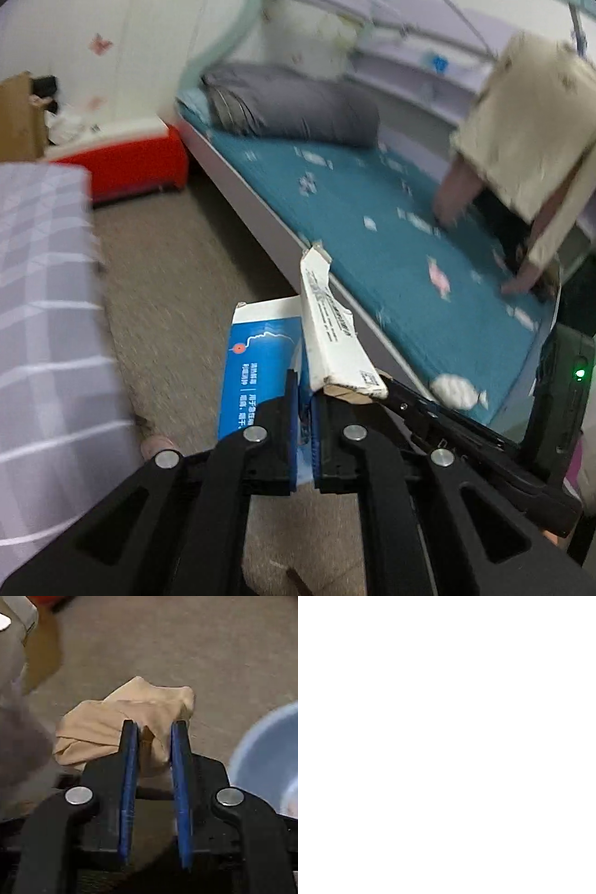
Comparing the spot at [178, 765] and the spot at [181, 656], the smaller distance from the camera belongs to the spot at [178, 765].
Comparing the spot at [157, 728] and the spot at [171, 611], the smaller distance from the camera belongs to the spot at [157, 728].
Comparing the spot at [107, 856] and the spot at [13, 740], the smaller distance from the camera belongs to the spot at [107, 856].
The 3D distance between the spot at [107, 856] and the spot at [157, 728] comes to 7 cm.
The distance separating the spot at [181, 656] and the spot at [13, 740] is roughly 72 cm.
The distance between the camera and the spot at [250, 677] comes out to 84 cm.
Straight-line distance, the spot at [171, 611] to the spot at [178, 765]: 110 cm.
